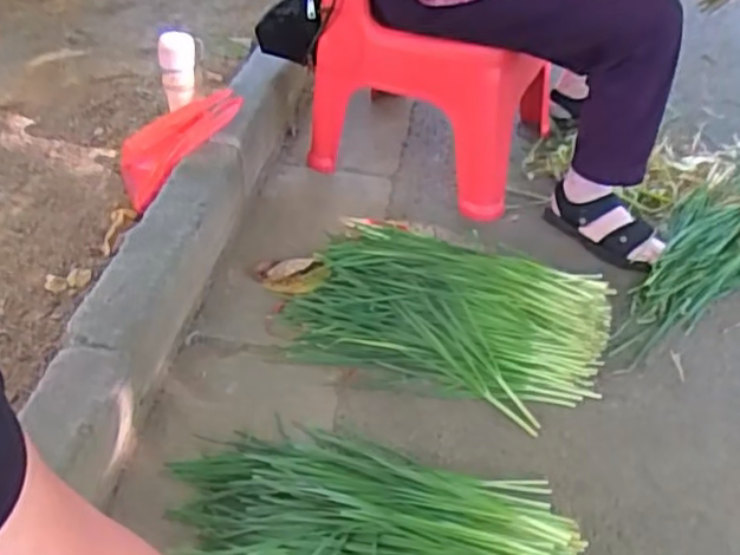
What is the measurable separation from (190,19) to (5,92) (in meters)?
0.565

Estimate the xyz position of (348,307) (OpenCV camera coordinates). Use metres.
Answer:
(-0.034, 0.047, 1.182)

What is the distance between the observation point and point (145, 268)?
1084 millimetres

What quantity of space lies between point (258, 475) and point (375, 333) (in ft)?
0.965

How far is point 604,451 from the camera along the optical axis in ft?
3.381

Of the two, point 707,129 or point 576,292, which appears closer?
point 576,292

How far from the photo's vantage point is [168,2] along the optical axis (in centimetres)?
221.7

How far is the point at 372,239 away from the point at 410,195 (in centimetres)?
21.4

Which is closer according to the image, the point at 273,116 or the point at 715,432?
the point at 715,432

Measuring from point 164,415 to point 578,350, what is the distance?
0.595 meters

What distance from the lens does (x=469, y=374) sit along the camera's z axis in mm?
1106

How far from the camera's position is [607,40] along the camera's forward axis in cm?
109.0

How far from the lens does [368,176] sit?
5.016ft

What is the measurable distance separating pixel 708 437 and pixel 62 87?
154.9 centimetres

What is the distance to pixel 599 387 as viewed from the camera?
43.25 inches

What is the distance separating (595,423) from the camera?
106.6 centimetres

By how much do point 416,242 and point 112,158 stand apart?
2.169 ft

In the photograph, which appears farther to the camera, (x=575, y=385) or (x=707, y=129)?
(x=707, y=129)

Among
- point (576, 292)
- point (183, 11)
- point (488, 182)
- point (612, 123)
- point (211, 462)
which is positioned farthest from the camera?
point (183, 11)

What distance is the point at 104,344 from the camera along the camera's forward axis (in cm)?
98.0

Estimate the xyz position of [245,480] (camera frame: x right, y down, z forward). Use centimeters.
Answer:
(-15.7, 25.5, 96.0)

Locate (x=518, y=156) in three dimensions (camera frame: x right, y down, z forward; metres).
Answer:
(0.309, -0.252, 1.591)

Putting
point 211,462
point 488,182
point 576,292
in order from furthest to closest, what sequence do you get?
point 488,182 → point 576,292 → point 211,462
